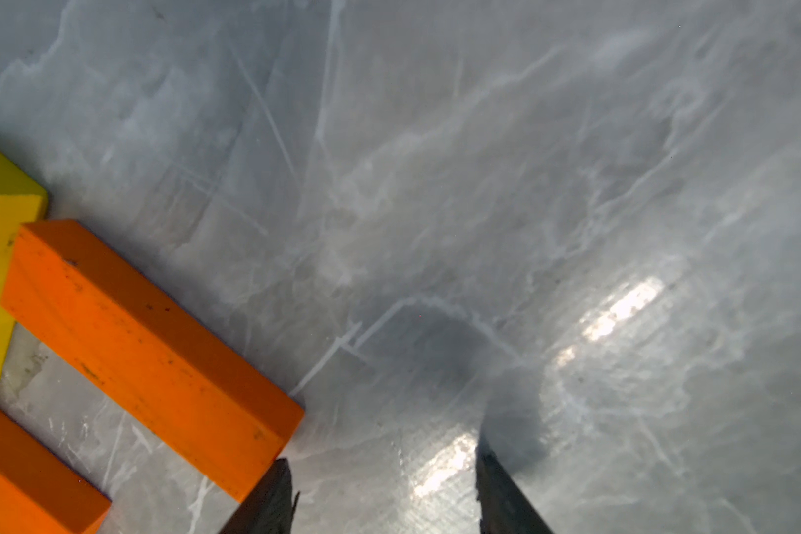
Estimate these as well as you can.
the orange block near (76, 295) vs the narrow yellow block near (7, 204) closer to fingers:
The orange block
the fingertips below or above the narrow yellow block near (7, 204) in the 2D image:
Below
